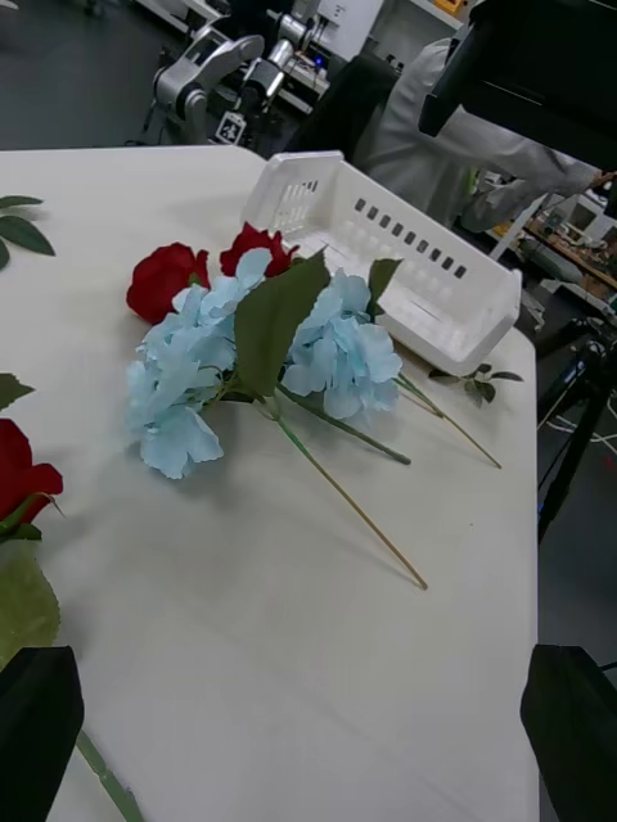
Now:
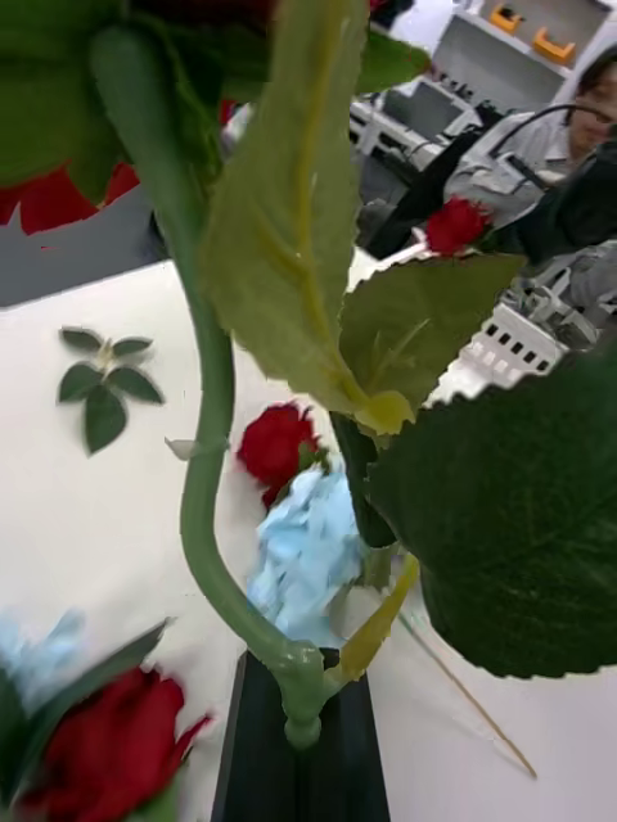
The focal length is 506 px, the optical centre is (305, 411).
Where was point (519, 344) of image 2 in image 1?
[439, 254]
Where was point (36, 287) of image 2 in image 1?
out of view
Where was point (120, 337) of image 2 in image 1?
[10, 197]
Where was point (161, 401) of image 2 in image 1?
[48, 253]
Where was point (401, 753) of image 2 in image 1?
[283, 557]
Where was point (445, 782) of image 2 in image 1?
[327, 584]
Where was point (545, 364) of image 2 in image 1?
[464, 271]
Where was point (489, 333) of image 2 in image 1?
[410, 243]
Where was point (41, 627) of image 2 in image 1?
out of view
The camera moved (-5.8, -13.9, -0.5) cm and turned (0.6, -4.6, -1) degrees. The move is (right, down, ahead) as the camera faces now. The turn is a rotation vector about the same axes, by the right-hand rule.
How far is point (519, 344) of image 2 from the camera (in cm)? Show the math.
In image 1: (439, 254)
Lens distortion: small
With the camera's turn undone = (439, 254) rotated by (-0.6, 4.6, 1) degrees = (486, 259)
Disparity in y = 259 − 344 = -85 px
Pixels from centre = 259 − 411 = -152 px
Depth = (focal length × move down − pixels from centre × move ahead) / disparity = (506 × (-13.9) − (-152) × (-0.5)) / (-85) = (-7033.4 − 76) / (-85) = -7109.4 / (-85) = 83.6 cm
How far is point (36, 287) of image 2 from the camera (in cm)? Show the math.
In image 1: out of view, so can't triangulate
Estimated depth ≈ 174.8 cm
